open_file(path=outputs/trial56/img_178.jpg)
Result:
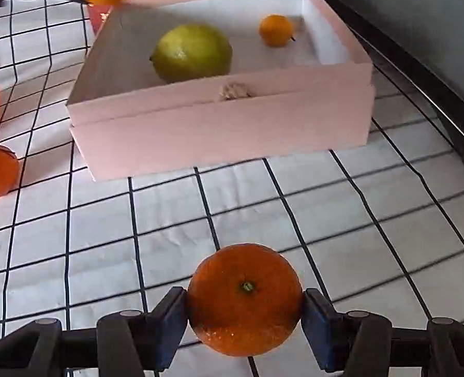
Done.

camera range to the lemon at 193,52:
0.286 m
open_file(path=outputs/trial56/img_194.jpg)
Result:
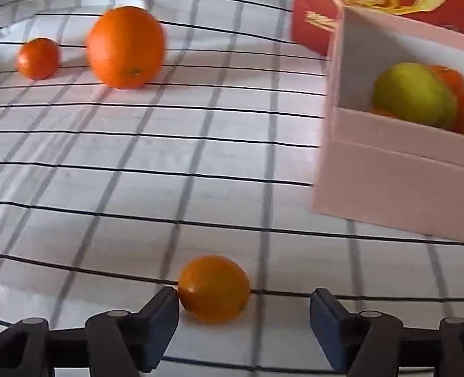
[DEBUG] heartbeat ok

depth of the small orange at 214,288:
0.130 m
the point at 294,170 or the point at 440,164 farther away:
The point at 294,170
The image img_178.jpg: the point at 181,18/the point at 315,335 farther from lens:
The point at 181,18
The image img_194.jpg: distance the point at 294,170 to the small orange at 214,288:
0.130 m
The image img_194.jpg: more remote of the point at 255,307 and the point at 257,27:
The point at 257,27
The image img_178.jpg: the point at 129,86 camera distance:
0.345 m
